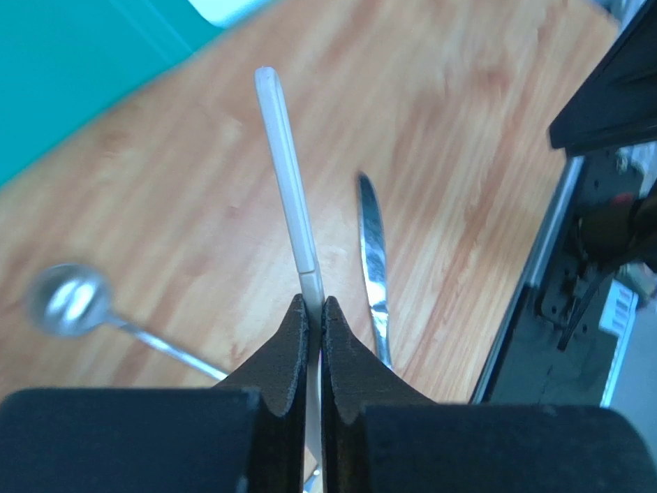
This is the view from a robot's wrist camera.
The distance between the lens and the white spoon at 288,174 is five inches.
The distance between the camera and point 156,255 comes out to thirteen inches.
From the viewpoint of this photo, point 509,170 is seventeen inches away.
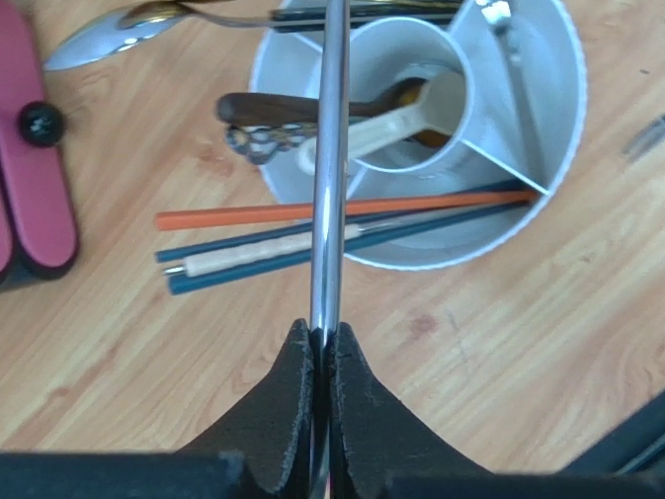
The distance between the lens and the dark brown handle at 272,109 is nine inches.
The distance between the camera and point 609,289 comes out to fourteen inches.
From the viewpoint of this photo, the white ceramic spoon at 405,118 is eleven inches away.
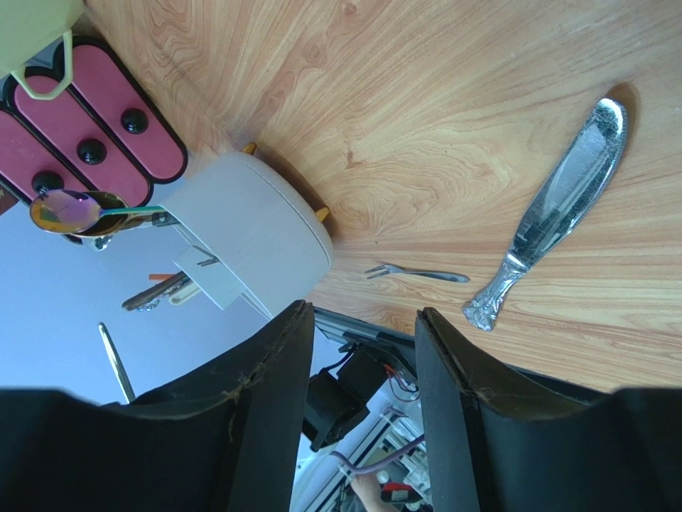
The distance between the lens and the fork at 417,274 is fourteen inches.
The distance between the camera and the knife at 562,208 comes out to seven inches.
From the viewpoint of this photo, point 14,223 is thirty inches away.
